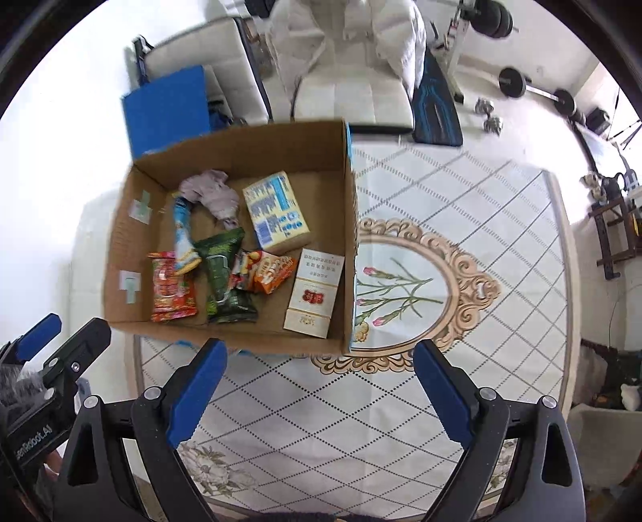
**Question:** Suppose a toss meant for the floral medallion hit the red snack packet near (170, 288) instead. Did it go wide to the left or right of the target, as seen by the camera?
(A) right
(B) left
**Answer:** B

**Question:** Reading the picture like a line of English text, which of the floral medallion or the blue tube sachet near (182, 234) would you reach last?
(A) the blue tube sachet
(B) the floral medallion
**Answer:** B

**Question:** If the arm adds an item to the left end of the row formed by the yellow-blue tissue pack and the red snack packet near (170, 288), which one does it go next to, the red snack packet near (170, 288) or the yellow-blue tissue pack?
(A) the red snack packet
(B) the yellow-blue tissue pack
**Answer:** A

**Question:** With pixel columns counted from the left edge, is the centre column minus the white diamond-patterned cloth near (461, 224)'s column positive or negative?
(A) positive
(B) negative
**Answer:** B

